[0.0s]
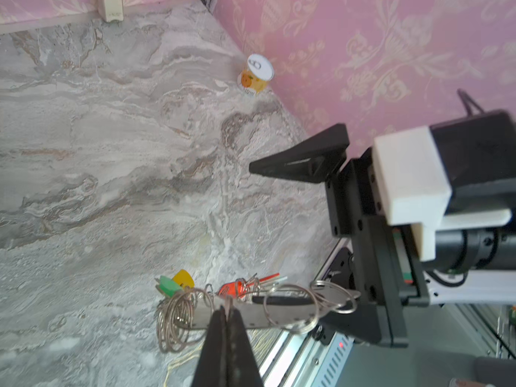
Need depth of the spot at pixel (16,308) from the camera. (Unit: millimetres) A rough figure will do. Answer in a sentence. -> Along the camera's viewing axis, the spot at pixel (16,308) is 292 mm out.
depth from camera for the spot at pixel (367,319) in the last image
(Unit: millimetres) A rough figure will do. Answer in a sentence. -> Measured from the camera, the spot at pixel (367,319) in the last image is 163 mm away.
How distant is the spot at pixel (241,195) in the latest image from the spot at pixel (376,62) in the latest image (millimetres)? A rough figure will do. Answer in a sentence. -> The straight-line distance between the spot at pixel (376,62) in the latest image and the spot at pixel (241,195) in the latest image is 418 mm.
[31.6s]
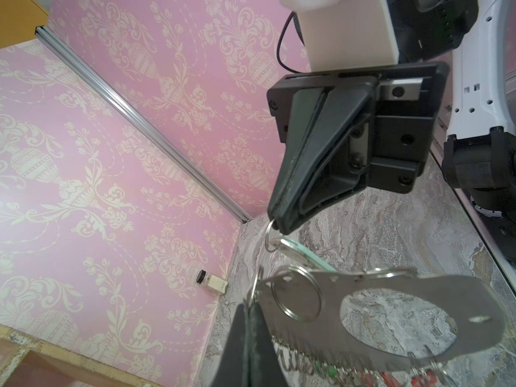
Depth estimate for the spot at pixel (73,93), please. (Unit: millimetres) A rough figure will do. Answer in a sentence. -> The spot at pixel (73,93) appears at a camera distance of 674 mm.
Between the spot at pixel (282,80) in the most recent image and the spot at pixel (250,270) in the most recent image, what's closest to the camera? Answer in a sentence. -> Between the spot at pixel (282,80) in the most recent image and the spot at pixel (250,270) in the most recent image, the one closer to the camera is the spot at pixel (282,80) in the most recent image.
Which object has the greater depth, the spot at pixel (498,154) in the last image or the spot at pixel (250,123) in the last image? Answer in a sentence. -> Of the spot at pixel (498,154) in the last image and the spot at pixel (250,123) in the last image, the camera is farther from the spot at pixel (250,123) in the last image.
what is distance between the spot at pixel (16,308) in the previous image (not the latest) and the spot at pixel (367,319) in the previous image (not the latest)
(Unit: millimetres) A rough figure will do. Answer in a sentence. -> The spot at pixel (16,308) in the previous image (not the latest) and the spot at pixel (367,319) in the previous image (not the latest) sit about 398 mm from each other.
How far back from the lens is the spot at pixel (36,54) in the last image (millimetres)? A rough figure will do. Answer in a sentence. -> The camera sees the spot at pixel (36,54) in the last image at a depth of 634 mm.
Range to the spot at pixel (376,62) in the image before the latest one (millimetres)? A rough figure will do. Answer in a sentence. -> The spot at pixel (376,62) in the image before the latest one has a depth from the camera of 594 mm.
